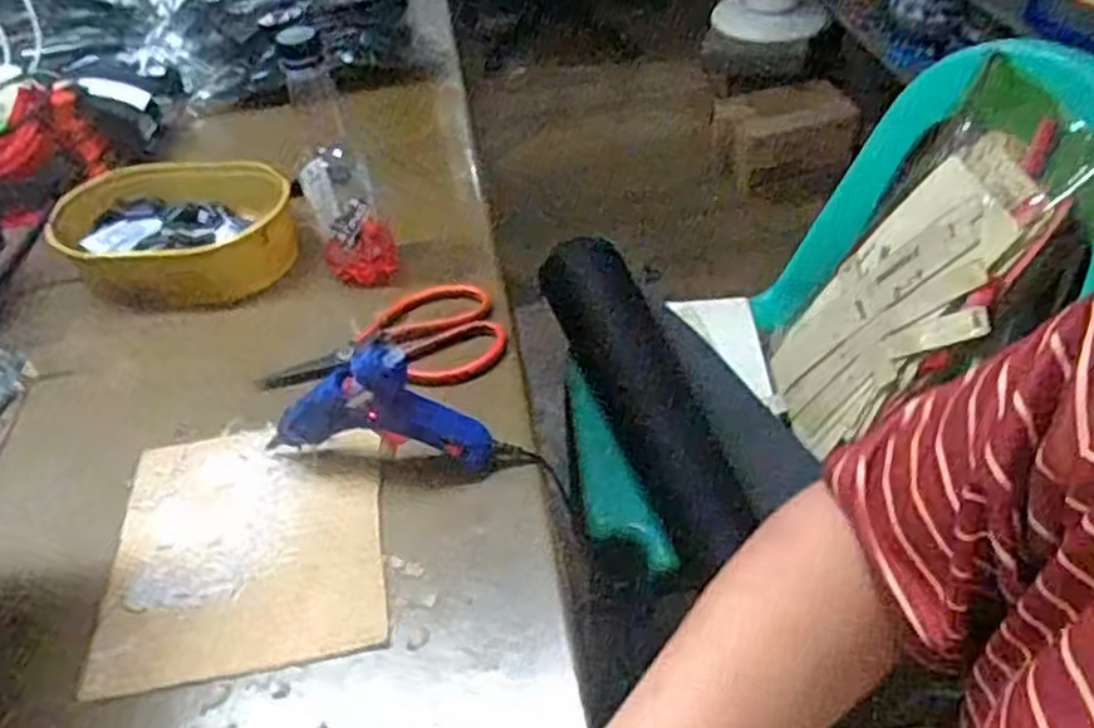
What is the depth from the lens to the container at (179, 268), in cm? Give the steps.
Edge pixels: (45, 238), (299, 233)
Physical size across the line of sight ≈ 21.3 cm
Size in pixels = √((299 - 45)² + (238 - 233)²) = 254 px
Focal length ≈ 850 px
Depth = focal length · physical size / size in pixels = 850 · 21.3 / 254 = 71.3 cm
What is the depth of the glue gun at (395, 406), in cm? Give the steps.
Edge pixels: (279, 419), (496, 443)
Physical size across the line of sight ≈ 13.4 cm
Size in pixels = √((496 - 279)² + (443 - 419)²) = 218 px
Depth = focal length · physical size / size in pixels = 850 · 13.4 / 218 = 52.2 cm
